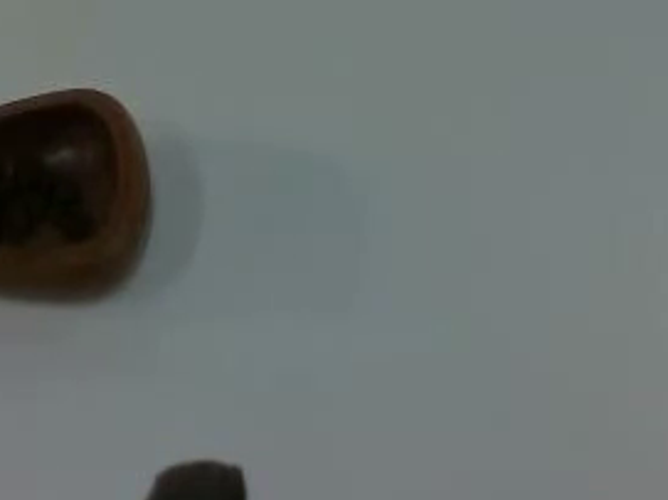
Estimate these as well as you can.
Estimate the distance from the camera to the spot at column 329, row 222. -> 19.0 in
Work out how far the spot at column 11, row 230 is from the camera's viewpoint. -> 18.8 in
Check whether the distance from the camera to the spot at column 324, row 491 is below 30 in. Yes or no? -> yes
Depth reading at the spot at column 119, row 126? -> 18.8 in
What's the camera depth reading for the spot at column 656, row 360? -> 17.6 in
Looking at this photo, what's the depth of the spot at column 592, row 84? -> 20.2 in
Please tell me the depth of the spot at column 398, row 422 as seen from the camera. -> 17.2 in
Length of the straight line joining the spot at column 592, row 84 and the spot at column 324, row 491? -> 7.0 in
